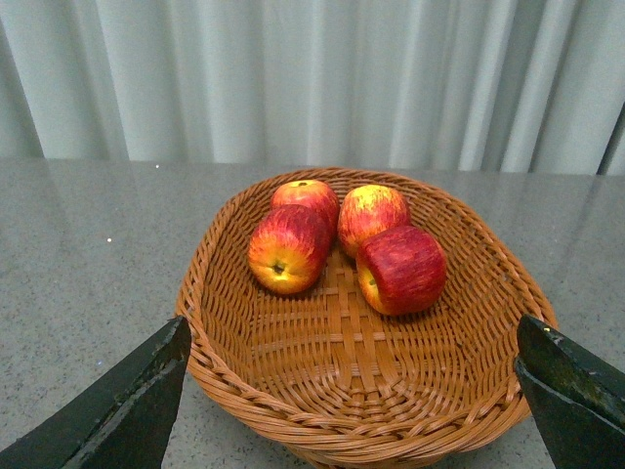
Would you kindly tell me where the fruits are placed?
The fruits are inside the woven basket.
Tell me the distance between the apple basket located at [322, 430] and pixel [89, 441]. Answer in cm.
12.4
Pixel [620, 214] to pixel [533, 284], how far, in cm?
38.5
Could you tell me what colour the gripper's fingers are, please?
Black
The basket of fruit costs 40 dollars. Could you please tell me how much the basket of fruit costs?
40 dollars
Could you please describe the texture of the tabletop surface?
The tabletop has a fine speckled pattern.
